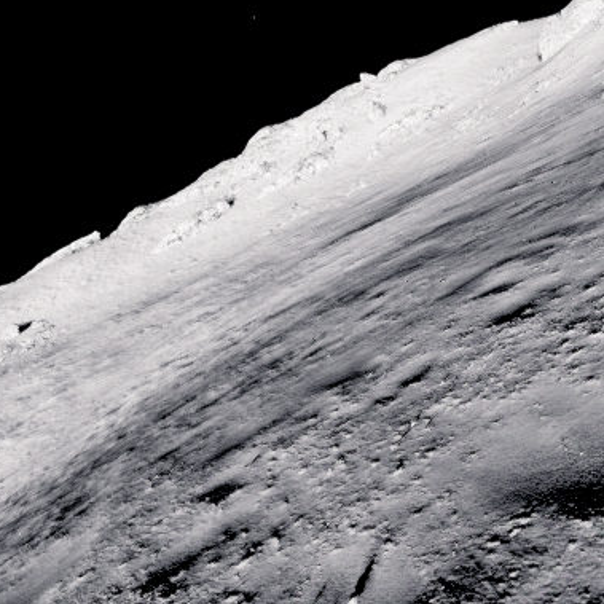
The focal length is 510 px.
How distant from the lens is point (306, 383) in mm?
7743

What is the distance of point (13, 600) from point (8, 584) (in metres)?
1.14

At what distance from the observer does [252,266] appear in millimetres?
43893

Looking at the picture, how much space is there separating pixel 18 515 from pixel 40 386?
102 ft

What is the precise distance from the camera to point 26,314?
68662 mm

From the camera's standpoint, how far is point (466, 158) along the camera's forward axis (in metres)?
37.9

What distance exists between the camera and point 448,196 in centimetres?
2116

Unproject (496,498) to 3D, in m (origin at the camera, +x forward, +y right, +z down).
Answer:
(3.20, 1.21, 1.18)

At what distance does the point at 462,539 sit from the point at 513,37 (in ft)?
249

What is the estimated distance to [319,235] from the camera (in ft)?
134

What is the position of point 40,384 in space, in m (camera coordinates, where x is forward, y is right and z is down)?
(43.35, -19.81, 5.95)

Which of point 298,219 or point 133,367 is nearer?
point 133,367

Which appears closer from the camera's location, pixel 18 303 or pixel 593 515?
pixel 593 515

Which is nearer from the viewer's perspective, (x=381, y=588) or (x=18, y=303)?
(x=381, y=588)

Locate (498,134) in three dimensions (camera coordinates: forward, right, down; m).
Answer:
(39.67, 16.47, -14.06)

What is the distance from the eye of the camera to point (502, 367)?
4.69 meters

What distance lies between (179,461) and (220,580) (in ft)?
12.6

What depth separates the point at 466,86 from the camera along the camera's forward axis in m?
58.1

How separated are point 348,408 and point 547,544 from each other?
320 cm

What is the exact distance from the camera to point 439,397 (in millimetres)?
4859

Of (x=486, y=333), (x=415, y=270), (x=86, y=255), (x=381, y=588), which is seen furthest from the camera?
(x=86, y=255)

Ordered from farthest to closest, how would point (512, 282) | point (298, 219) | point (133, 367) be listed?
point (298, 219), point (133, 367), point (512, 282)

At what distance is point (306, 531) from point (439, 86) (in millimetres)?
68074
